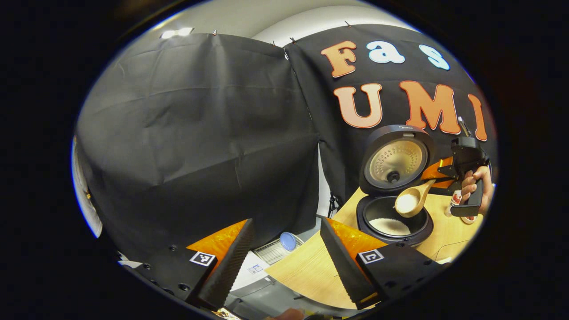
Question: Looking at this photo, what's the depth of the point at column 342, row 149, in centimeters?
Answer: 99.2 centimeters

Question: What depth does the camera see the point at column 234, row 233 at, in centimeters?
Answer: 11.0 centimeters

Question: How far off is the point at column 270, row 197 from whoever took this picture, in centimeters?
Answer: 80.4 centimeters

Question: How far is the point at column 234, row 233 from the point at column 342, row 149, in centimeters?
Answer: 101.5 centimeters

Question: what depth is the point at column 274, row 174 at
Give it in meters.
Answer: 0.760 meters

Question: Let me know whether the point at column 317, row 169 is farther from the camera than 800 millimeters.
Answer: yes

